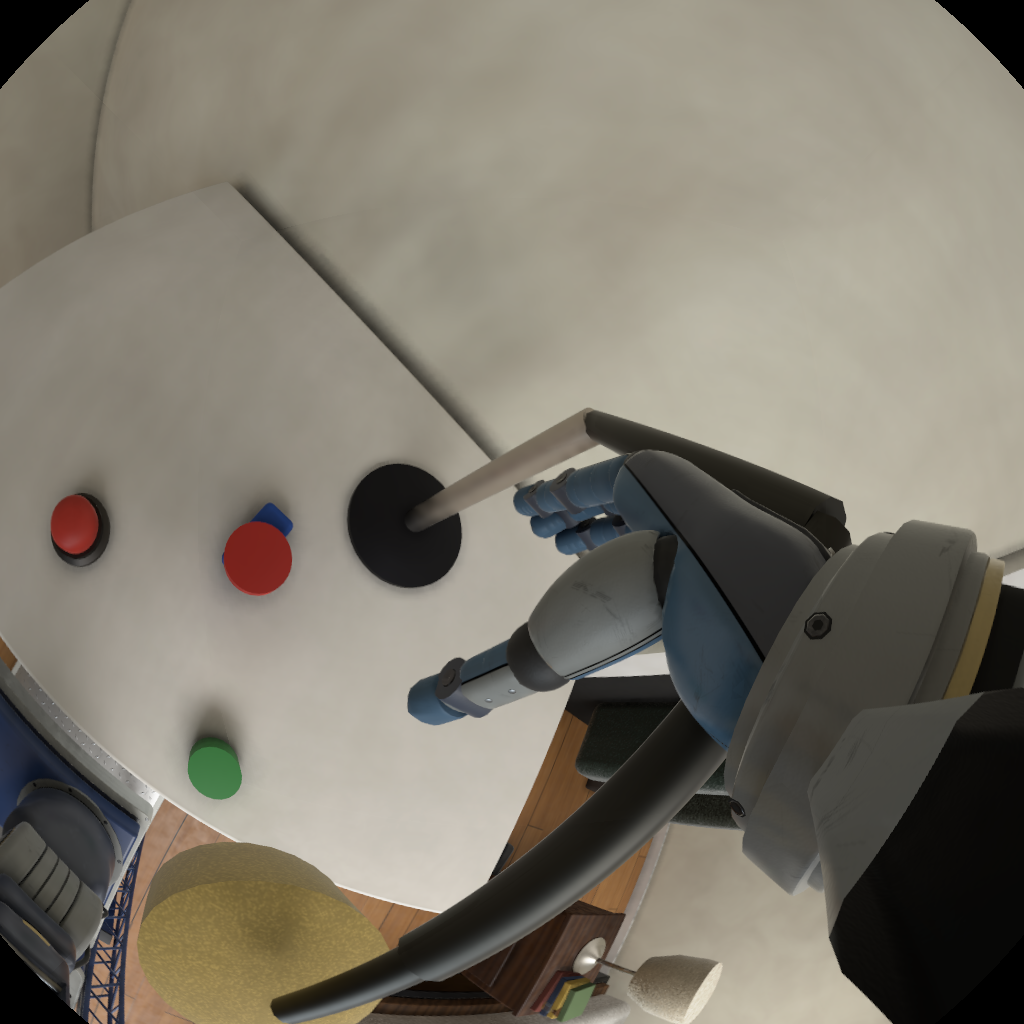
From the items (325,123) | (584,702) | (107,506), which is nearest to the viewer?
(107,506)

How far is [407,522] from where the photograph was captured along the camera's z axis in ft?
1.894

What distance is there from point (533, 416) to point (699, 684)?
0.682 meters

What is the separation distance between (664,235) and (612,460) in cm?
47.4

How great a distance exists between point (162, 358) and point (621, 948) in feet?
12.217

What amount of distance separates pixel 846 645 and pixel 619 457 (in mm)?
101

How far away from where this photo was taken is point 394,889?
0.391 m

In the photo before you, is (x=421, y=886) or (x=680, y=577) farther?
(x=421, y=886)

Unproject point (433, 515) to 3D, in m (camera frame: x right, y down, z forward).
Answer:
(-0.106, 0.005, 0.533)

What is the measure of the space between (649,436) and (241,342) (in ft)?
1.987

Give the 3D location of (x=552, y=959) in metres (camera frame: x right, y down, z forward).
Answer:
(0.150, 1.658, 0.801)

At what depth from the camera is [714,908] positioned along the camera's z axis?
1445 millimetres

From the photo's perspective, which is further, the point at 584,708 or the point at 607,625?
the point at 584,708

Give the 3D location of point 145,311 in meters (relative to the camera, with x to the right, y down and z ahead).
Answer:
(-0.560, -0.306, 0.372)

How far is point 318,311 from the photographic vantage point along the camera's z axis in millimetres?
594

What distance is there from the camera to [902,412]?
0.389 meters

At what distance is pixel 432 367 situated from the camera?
719mm

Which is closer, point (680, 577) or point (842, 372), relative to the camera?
point (680, 577)

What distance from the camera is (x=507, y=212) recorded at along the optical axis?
0.464 meters

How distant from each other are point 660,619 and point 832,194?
22.76 inches

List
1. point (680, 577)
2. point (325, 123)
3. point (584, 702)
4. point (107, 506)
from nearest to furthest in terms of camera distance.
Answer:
point (680, 577)
point (107, 506)
point (325, 123)
point (584, 702)

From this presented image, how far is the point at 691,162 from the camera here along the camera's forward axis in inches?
12.73

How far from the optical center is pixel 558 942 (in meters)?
0.852
